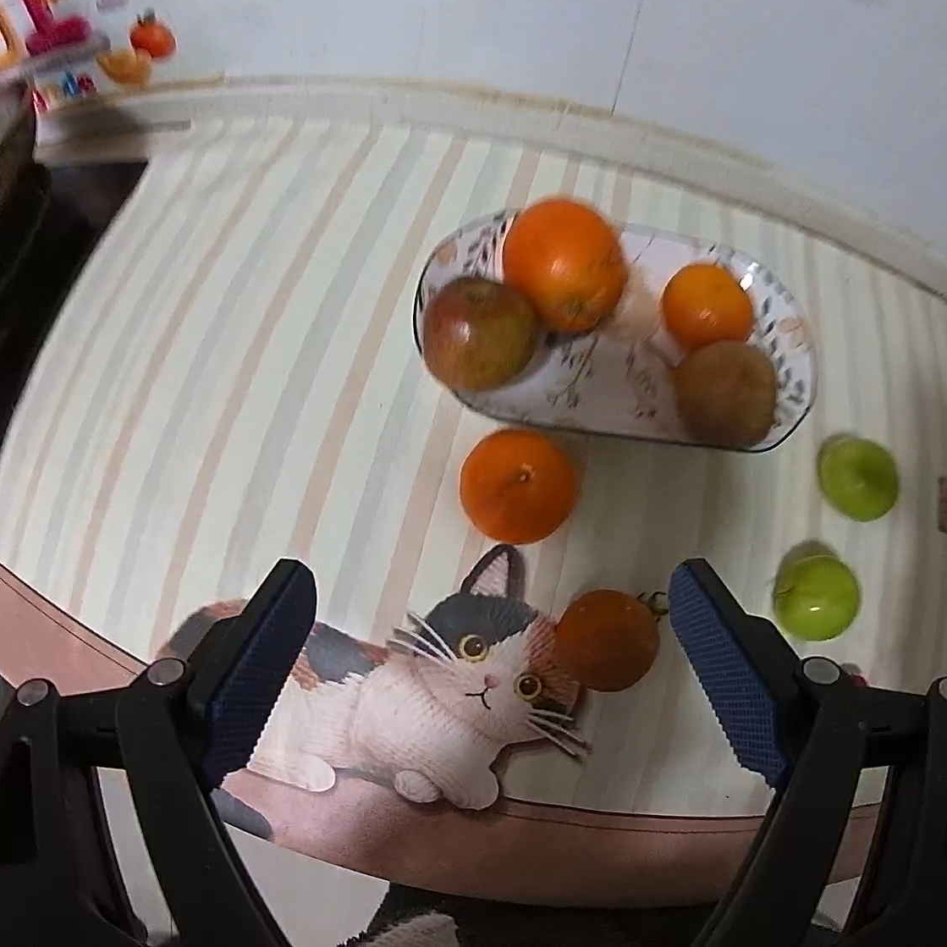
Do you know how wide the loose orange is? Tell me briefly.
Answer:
The loose orange: about 0.06 m.
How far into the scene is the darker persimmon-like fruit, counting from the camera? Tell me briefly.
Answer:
Looks like 0.24 m.
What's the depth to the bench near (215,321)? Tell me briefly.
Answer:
It's about 0.34 m away.
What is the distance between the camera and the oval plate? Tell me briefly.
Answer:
Close to 0.33 m.
